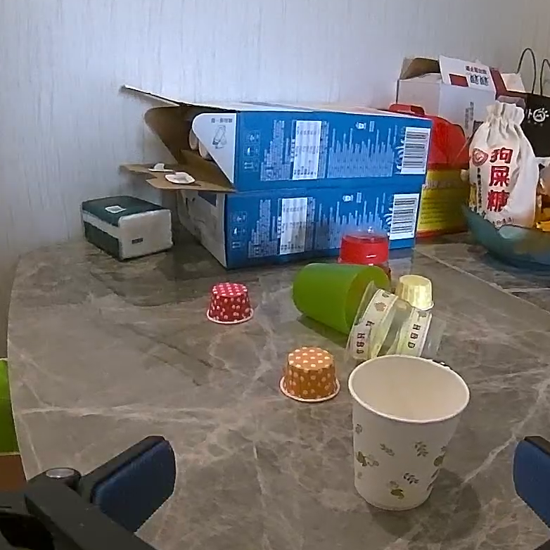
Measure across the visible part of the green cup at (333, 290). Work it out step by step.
Real size: about 7.7 cm
Endpoints: (309, 317), (359, 264)
Size in pixels = sqrt((359 - 309)^2 + (317 - 264)^2) = 73 px
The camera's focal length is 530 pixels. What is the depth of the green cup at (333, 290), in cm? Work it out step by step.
Depth = focal length * real size / size in pixels = 530 * 7.7 / 73 = 55.9 cm
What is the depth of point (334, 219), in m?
0.74
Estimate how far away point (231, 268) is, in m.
0.69
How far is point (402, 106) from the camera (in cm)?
91.6
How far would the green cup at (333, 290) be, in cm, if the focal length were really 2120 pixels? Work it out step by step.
Depth = focal length * real size / size in pixels = 2120 * 7.7 / 73 = 223.6 cm
